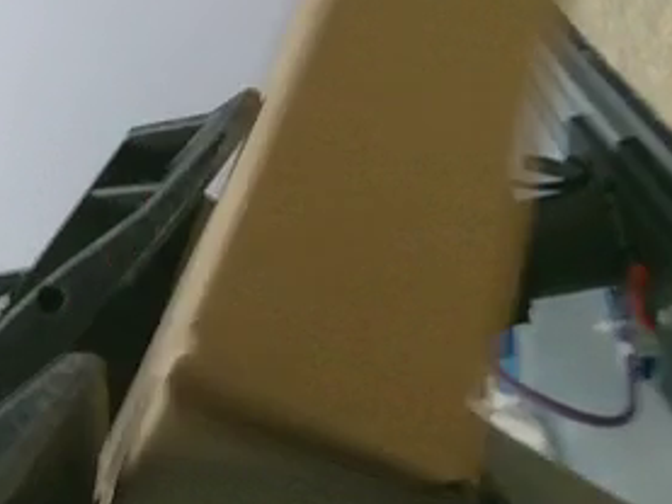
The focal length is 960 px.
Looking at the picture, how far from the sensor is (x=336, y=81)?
101 millimetres

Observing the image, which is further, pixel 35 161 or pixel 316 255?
pixel 35 161

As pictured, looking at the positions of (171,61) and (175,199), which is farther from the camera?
(171,61)

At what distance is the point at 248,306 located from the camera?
0.088m

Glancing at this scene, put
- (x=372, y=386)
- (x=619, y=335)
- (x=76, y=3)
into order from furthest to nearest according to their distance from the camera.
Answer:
(x=76, y=3) → (x=619, y=335) → (x=372, y=386)

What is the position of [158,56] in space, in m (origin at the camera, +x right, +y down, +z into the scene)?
(-0.153, -0.168, 0.808)

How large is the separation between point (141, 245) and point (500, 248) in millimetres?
167

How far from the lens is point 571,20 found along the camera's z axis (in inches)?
25.45

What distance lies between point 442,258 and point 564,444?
0.816 meters

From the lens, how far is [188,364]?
84mm

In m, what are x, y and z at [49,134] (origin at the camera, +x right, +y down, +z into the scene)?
(-0.258, -0.106, 0.838)

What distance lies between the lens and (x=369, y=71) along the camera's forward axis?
0.102 metres

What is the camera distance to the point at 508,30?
4.22 inches

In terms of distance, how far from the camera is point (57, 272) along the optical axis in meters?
0.263

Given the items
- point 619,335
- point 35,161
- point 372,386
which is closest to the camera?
point 372,386

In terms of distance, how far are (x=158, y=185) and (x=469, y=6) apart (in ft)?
0.579

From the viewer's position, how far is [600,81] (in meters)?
0.613

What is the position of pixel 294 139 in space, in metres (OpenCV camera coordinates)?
(-0.004, -0.011, 0.096)

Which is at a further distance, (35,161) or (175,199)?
(35,161)

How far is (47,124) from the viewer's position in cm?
83.3

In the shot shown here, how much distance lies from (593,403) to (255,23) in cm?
40.8
